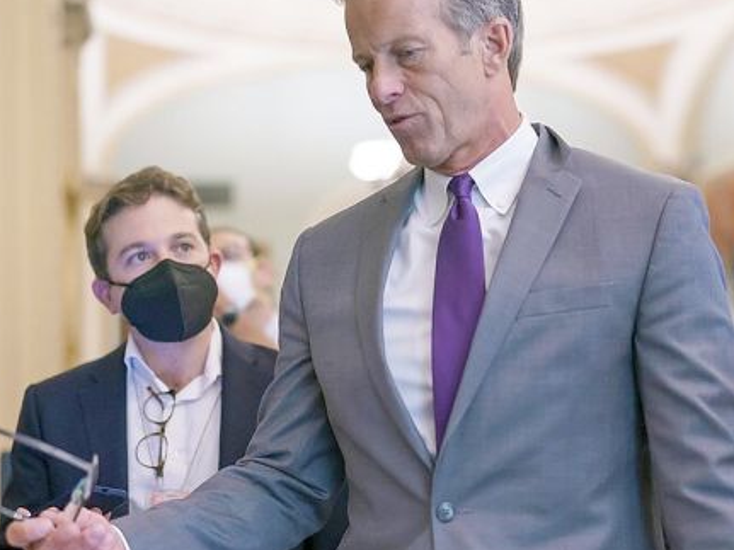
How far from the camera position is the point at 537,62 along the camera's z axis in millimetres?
18945

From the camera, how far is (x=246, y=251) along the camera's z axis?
6.06 metres

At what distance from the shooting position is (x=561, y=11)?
18.1 metres

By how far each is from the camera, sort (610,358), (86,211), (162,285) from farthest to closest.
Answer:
(86,211), (162,285), (610,358)

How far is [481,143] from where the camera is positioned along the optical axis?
2420 millimetres

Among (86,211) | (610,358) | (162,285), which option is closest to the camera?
(610,358)

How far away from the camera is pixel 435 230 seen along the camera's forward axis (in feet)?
8.15

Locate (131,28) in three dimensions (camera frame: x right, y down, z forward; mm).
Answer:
(-2319, -2439, 17775)

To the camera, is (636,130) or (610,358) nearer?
(610,358)

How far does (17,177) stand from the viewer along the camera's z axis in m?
8.47

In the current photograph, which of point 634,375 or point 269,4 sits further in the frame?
point 269,4

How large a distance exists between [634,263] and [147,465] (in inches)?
46.0

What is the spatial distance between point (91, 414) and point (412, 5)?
1.15 metres

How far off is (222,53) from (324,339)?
1647cm

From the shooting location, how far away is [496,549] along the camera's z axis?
226cm

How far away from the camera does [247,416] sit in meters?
3.13

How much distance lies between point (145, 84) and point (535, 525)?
16.6 metres

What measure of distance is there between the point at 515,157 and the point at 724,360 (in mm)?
412

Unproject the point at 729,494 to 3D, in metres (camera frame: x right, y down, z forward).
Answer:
(0.45, 0.27, 2.19)

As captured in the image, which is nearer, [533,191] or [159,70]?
[533,191]

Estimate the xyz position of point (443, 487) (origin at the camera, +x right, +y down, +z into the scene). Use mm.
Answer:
(98, 272, 2280)

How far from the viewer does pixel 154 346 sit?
317 cm

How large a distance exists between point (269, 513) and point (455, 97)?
0.64 m
